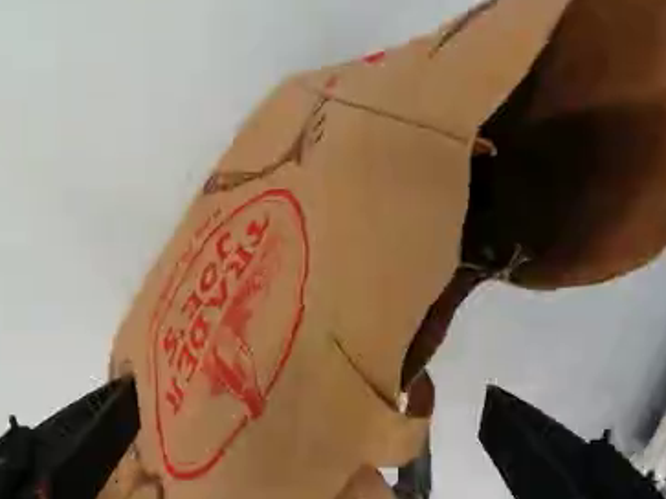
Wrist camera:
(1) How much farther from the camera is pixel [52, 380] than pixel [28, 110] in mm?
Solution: Approximately 56 millimeters
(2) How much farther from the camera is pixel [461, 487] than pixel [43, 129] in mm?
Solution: Approximately 124 millimeters
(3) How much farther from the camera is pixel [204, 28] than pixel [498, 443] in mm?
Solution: Approximately 199 millimeters
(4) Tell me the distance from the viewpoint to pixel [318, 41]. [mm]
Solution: Approximately 371 millimeters
